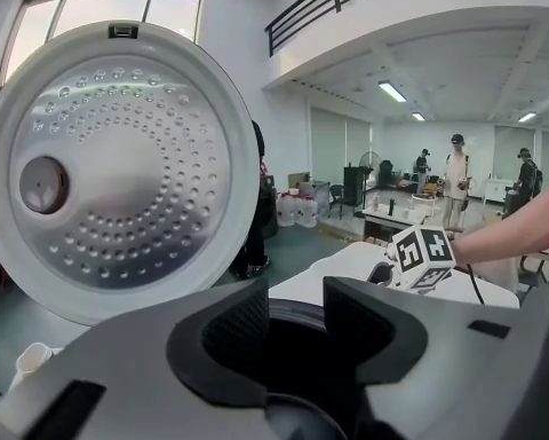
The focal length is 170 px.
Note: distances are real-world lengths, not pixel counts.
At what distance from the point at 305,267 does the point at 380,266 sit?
161.1 centimetres

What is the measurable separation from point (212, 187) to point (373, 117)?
21.189ft

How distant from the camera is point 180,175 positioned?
151 millimetres

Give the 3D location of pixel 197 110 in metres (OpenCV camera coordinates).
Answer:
(-0.079, -0.105, 0.144)

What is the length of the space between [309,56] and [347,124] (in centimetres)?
303.9

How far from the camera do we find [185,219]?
162 millimetres

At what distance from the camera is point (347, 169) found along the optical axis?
4.052 meters

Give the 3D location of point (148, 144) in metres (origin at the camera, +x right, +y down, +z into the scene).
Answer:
(-0.114, -0.062, 0.128)

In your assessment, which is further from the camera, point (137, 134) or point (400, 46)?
point (400, 46)

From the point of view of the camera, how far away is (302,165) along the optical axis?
11.758 feet

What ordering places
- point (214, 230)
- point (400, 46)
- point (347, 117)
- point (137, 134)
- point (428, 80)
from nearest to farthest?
point (137, 134) < point (214, 230) < point (400, 46) < point (428, 80) < point (347, 117)

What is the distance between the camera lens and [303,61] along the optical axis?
1.679 meters

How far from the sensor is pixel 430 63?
1336 mm

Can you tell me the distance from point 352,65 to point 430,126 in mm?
3933

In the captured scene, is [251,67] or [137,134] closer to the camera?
[137,134]

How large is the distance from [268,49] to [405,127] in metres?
4.783

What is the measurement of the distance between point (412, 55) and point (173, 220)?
3261 millimetres

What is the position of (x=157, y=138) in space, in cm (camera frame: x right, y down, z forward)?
(-10.8, -7.0, 13.1)

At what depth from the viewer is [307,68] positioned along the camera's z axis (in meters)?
1.823

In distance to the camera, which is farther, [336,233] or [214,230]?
[336,233]

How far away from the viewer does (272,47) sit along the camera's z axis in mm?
2218

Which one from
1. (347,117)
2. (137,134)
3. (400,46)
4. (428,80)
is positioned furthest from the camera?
(347,117)

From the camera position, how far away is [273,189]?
7.437ft
